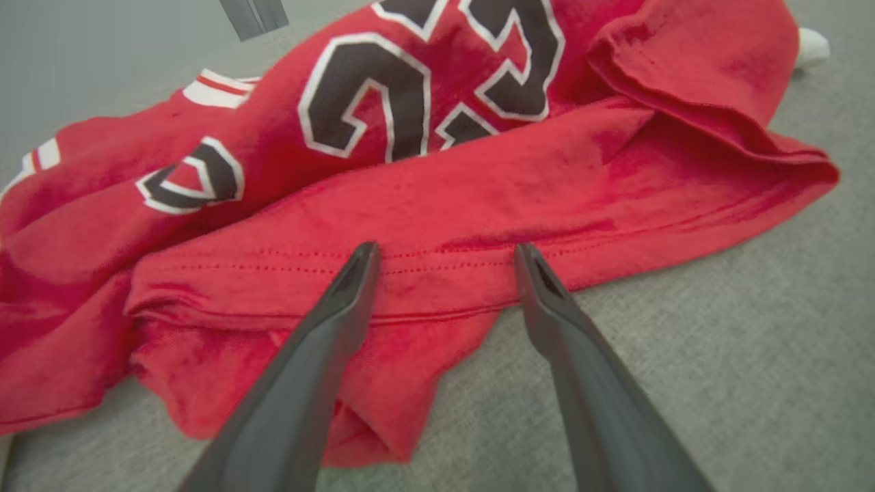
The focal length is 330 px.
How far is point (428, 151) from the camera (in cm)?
12.7
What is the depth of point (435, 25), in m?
0.100
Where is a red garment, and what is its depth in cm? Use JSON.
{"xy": [648, 175], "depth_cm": 12.7}
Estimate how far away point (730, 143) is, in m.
0.114
